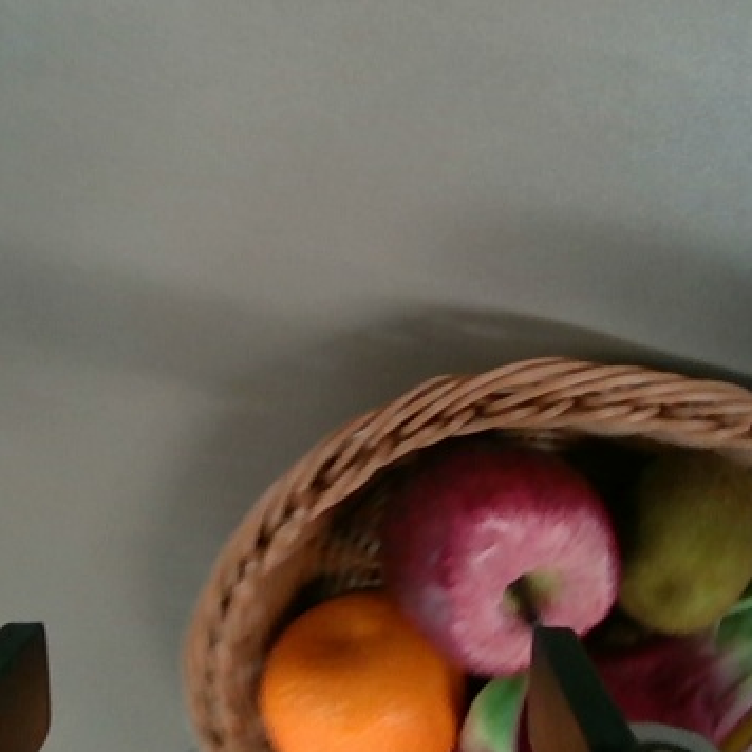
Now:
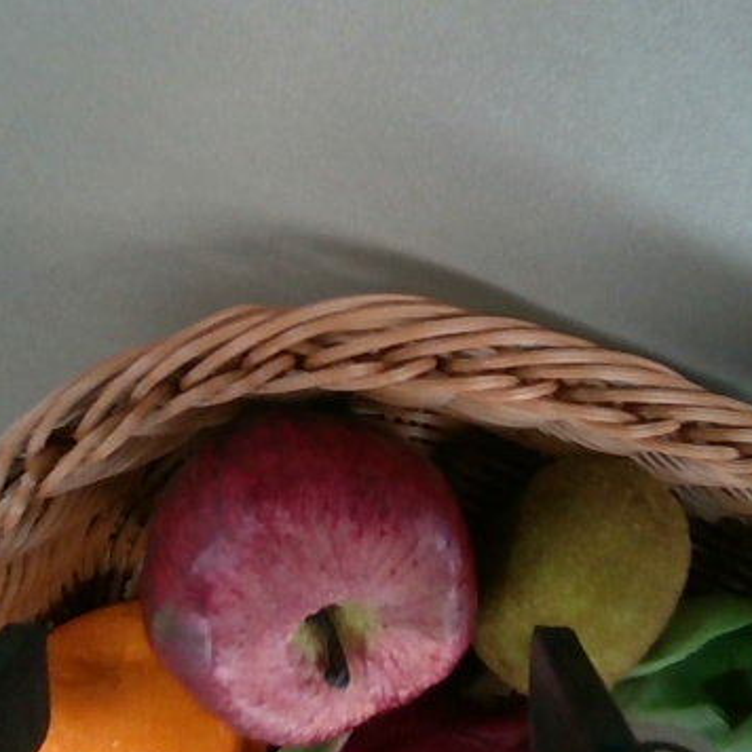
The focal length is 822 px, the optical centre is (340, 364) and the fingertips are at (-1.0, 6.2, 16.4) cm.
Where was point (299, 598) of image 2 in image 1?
[505, 572]
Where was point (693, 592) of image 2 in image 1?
out of view
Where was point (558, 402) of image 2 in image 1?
[662, 419]
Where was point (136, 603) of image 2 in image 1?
[356, 593]
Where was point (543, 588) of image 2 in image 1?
[665, 550]
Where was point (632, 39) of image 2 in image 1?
[679, 144]
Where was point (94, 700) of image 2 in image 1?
[345, 664]
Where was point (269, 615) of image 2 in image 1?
[486, 585]
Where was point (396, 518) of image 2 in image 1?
[564, 510]
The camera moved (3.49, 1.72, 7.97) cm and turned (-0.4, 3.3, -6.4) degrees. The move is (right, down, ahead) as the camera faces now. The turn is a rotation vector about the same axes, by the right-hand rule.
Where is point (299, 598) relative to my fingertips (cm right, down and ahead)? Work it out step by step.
Match in image 1: (505, 572)
Lens distortion: small
Corrected for the turn = (505, 572) rotated by (0.4, -3.3, 6.4) degrees = (433, 578)
Disparity in x = 433 − 299 = 134 px
Pixels from centre = 433 − 340 = 93 px
Depth = (focal length × move right − pixels from centre × move ahead) ÷ disparity = (822 × 3.49 − 93 × 7.97) ÷ 134 = (2868.78 − 741.21) ÷ 134 = 2127.57 ÷ 134 = 15.9 cm
Right of the camera = (x − centre x) × depth ÷ focal length = (299 − 340) × 15.9 ÷ 822 = -0.8 cm
Down from the camera = (y − centre y) × depth ÷ focal length = (598 − 364) × 15.9 ÷ 822 = 4.5 cm
Offset = (right, down, depth) − fingertips = (-0.8, 4.5, 15.9) − (-1.0, 6.2, 16.4) = (0.2, -1.7, -0.5) cm
Would closing now pinch that exact spot? maybe
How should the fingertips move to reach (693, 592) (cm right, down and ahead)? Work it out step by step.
Match in image 1: out of view, so can't triangulate
Estimated depth ≈ 23.8 cm
Right of the camera = (x − centre x) × depth ÷ focal length = (693 − 340) × 23.8 ÷ 822 = 10.2 cm
Down from the camera = (y − centre y) × depth ÷ focal length = (592 − 364) × 23.8 ÷ 822 = 6.6 cm
Offset = (right, down, depth) − fingertips = (10.2, 6.6, 23.8) − (-1.0, 6.2, 16.4) = (11.2, 0.4, 7.4) cm
Would closing now pinch that exact spot? no
